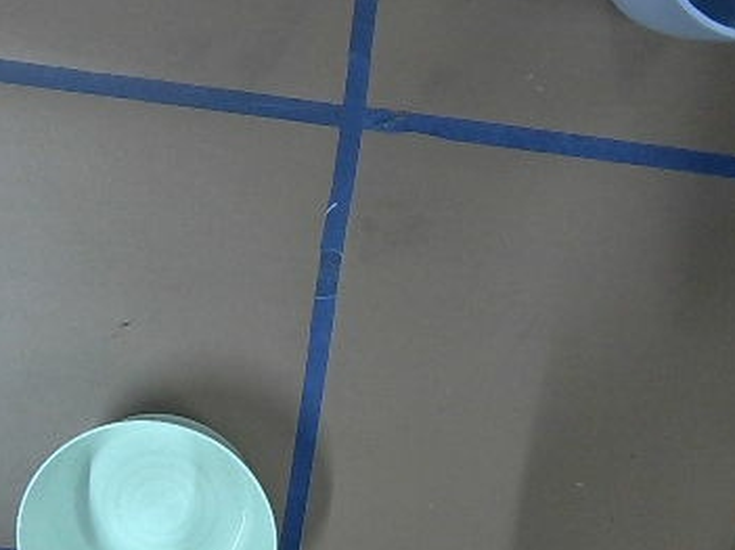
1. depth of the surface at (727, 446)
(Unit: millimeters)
roughly 484 mm
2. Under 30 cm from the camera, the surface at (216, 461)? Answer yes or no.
no
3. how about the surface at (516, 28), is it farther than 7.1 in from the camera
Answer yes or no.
yes
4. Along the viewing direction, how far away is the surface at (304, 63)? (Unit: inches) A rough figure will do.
roughly 17 in
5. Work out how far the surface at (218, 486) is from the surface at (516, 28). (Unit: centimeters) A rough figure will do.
roughly 25 cm
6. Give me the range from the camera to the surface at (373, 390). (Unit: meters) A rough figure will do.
roughly 0.47 m
